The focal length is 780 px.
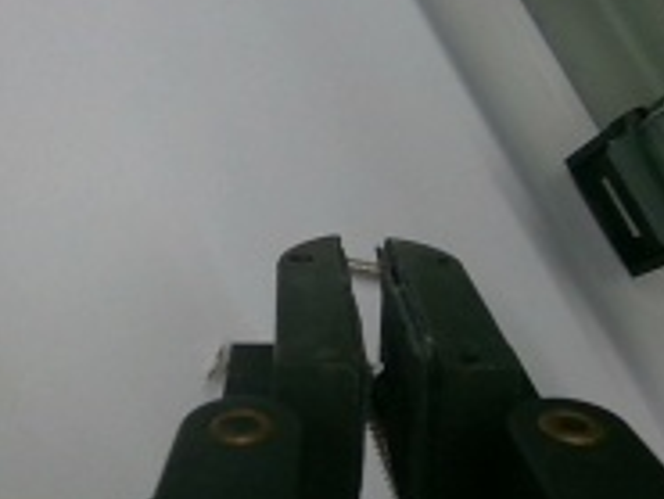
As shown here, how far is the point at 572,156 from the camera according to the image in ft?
0.501

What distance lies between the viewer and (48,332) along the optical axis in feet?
0.487

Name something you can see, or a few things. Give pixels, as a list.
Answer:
- screw [364, 260]

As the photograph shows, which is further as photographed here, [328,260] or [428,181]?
[428,181]

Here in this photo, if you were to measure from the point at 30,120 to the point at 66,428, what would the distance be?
0.062 metres

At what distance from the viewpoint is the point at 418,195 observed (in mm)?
159

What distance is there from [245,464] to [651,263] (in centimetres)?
10.7

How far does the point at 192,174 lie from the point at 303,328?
0.085 metres

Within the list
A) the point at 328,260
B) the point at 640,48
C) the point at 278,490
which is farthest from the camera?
the point at 640,48

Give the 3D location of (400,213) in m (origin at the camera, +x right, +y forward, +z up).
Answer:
(0.013, 0.158, 0.007)

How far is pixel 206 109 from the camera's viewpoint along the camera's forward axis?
6.26 inches

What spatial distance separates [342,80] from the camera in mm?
162

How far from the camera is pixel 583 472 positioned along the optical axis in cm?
6.4

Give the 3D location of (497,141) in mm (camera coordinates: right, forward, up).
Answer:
(34, 162, 22)

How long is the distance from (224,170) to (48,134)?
0.036 m

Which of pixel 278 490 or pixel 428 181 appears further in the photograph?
pixel 428 181

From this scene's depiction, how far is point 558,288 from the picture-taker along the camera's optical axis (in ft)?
0.516

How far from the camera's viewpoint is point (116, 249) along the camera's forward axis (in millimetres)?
152
